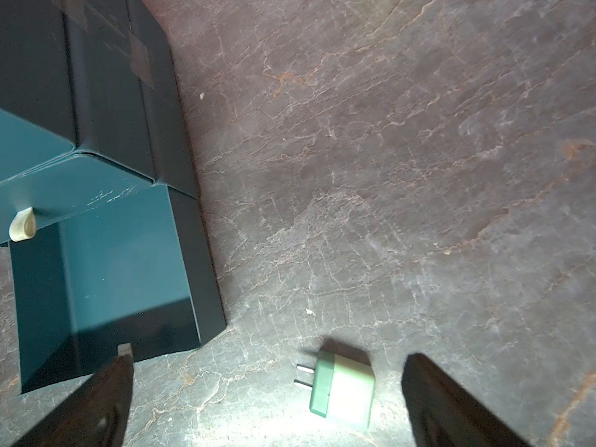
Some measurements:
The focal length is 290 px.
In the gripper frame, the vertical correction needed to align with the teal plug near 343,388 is 0.128 m down.
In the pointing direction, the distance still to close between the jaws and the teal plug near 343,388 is 0.080 m.
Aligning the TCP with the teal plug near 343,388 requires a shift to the right.
